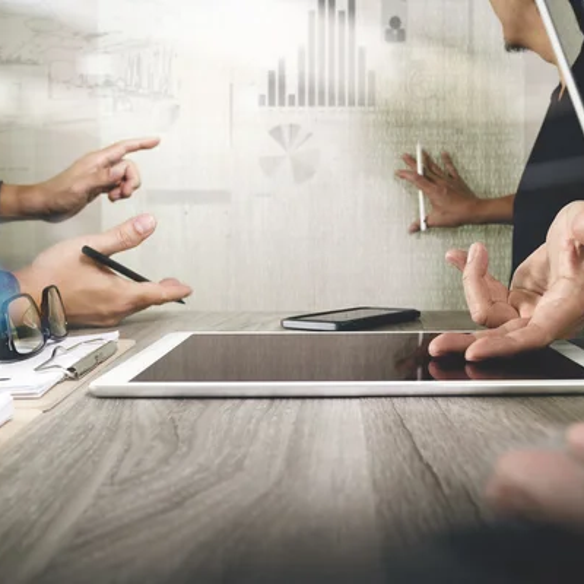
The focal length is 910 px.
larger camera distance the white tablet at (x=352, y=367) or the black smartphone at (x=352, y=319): black smartphone
